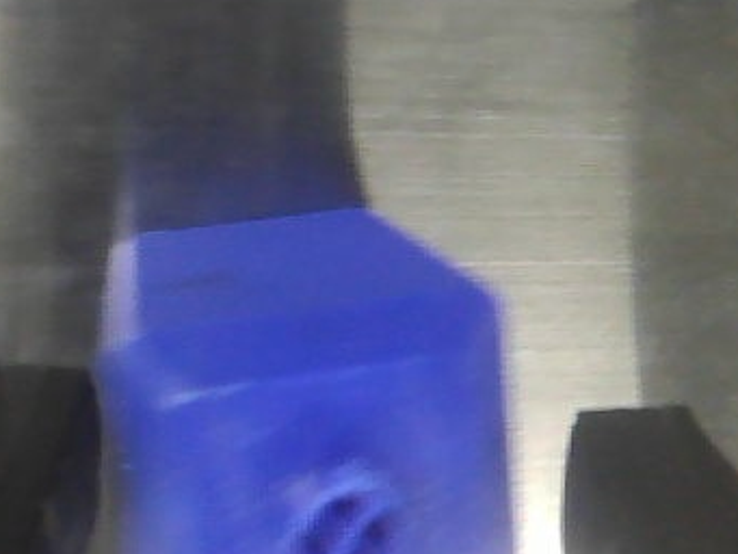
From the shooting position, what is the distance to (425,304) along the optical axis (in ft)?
0.39

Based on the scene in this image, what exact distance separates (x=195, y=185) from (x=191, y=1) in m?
0.03

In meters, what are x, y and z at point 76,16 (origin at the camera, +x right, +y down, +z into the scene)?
(-0.044, -0.039, 0.157)

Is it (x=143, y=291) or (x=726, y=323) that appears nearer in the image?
(x=143, y=291)

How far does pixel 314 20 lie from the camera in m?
0.17

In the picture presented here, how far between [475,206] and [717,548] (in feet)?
0.33

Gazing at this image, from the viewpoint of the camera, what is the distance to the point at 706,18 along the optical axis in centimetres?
18.6

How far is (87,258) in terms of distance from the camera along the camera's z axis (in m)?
0.17

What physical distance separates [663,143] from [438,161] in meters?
0.04

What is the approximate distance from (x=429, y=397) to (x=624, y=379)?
9.0 cm

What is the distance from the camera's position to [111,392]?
11.6 centimetres

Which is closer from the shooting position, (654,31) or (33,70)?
(33,70)

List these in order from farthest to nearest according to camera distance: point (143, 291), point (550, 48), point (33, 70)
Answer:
1. point (550, 48)
2. point (33, 70)
3. point (143, 291)

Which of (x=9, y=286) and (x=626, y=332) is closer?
(x=9, y=286)

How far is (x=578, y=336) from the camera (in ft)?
0.62

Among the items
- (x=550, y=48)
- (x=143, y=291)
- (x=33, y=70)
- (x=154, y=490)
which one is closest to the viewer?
(x=154, y=490)

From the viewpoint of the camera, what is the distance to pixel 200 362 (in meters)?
0.11

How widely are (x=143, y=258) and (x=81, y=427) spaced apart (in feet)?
0.16

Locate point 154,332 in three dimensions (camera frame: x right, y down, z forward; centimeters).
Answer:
(-2.3, 0.6, 11.4)

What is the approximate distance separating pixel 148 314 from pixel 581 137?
9.4 centimetres

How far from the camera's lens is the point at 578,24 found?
0.18 meters

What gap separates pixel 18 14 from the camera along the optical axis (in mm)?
155

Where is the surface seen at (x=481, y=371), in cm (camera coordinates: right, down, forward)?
(1.2, 1.0, 11.5)
